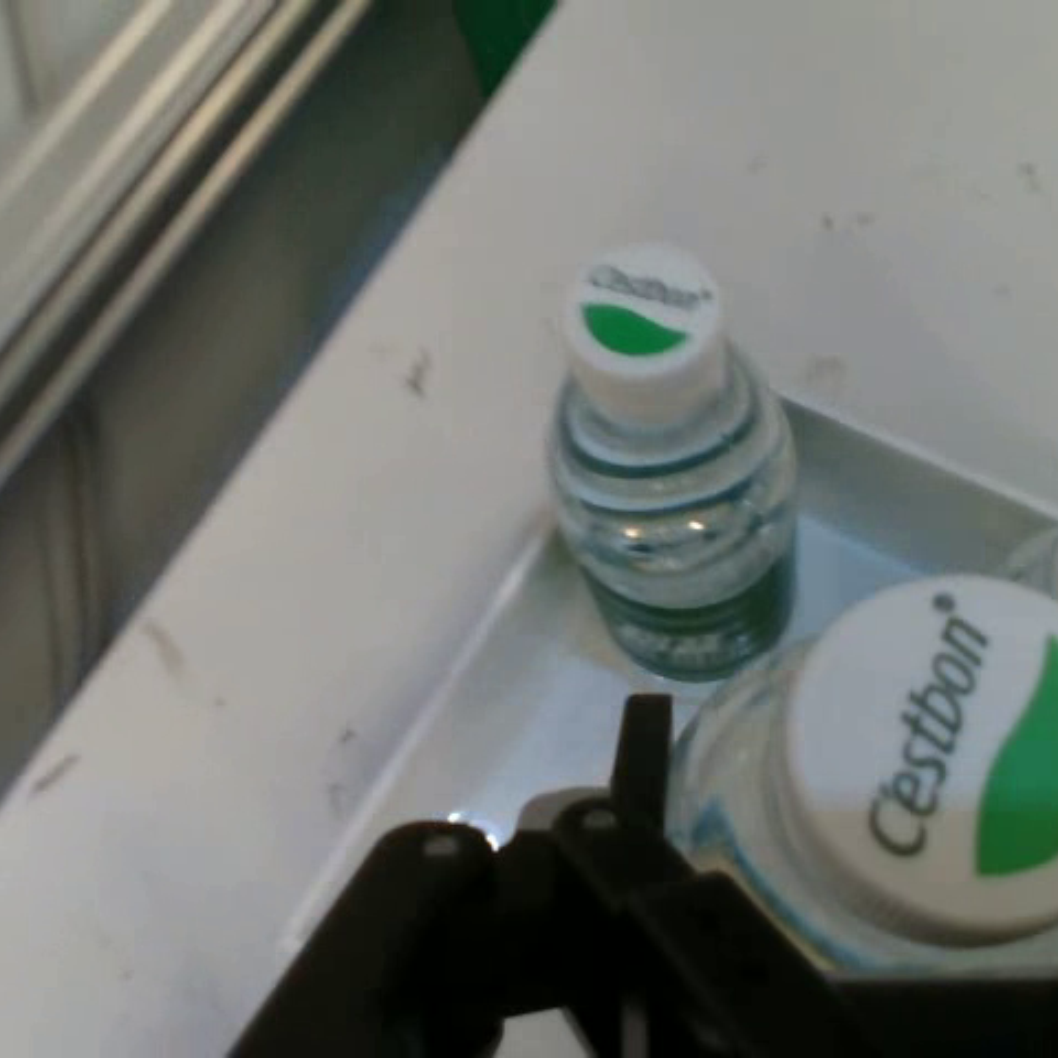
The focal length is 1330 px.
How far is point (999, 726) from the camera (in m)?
0.137
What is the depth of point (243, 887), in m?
0.425
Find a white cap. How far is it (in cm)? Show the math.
Pixel: (966, 748)
Edges: (969, 576), (969, 944)
Apparent size = 944 - 576 = 368 px
Actual size ≈ 3.9 cm
Distance = focal length * actual size / apparent size = 1330 * 3.9 / 368 = 14.1 cm
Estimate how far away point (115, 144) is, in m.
0.559
